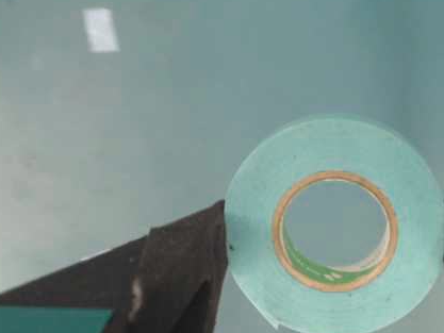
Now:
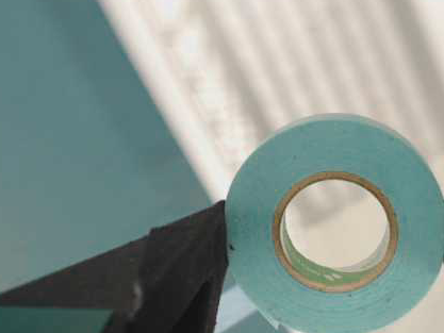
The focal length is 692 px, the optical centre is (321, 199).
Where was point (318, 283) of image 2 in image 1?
moved
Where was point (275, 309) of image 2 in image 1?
moved
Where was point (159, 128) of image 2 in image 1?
out of view
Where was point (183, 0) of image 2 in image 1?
out of view
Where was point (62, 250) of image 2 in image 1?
out of view
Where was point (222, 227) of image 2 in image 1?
on the gripper
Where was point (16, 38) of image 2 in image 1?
out of view
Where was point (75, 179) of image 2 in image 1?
out of view
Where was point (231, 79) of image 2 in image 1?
out of view
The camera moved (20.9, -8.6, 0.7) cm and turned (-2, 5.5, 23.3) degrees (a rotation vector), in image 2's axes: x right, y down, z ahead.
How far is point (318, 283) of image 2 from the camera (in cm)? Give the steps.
In image 1: it moved, so can't triangulate
Depth ≈ 15.9 cm
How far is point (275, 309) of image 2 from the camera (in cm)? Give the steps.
In image 1: it moved, so can't triangulate
Depth ≈ 15.9 cm
